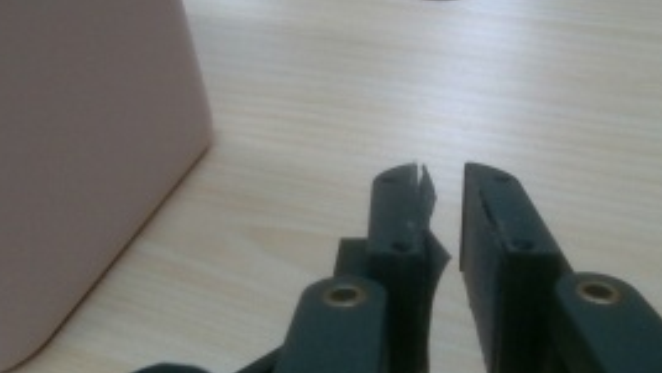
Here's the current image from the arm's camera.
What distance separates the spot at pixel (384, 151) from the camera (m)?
0.256 meters, roughly.
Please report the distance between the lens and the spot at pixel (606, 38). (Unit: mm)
That's 320 millimeters.
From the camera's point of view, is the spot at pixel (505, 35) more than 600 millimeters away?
No.
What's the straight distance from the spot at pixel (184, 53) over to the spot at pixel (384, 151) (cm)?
9.8 centimeters or so.
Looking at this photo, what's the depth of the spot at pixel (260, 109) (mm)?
288 millimeters from the camera.
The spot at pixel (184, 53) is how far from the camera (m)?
Its depth is about 0.229 meters.
